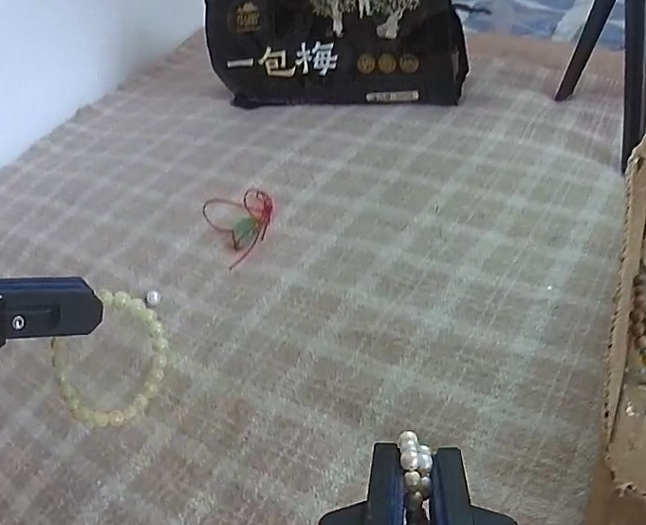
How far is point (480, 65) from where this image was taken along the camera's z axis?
550mm

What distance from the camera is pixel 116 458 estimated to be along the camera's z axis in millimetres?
267

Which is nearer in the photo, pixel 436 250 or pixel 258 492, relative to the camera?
pixel 258 492

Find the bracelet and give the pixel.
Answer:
(117, 355)

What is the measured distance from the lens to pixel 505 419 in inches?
9.49

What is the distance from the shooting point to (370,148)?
1.469 feet

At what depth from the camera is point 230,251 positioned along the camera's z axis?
1.235 ft

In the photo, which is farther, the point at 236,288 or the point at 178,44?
the point at 178,44

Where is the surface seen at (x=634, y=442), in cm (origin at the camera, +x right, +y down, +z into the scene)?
(12.8, 7.4, 20.9)

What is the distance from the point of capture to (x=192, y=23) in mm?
766

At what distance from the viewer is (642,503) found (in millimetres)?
141

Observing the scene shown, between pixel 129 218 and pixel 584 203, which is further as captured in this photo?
pixel 129 218

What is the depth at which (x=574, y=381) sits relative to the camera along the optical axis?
0.811 ft

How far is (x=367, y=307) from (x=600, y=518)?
17.5 cm

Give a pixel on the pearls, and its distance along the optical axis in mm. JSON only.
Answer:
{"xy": [417, 463], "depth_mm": 108}

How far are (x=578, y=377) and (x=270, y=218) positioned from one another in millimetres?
228

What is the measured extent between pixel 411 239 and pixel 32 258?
0.963 feet

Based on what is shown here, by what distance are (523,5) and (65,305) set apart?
2.485 ft

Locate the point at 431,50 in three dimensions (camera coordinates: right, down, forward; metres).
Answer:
(0.086, -0.179, 0.462)
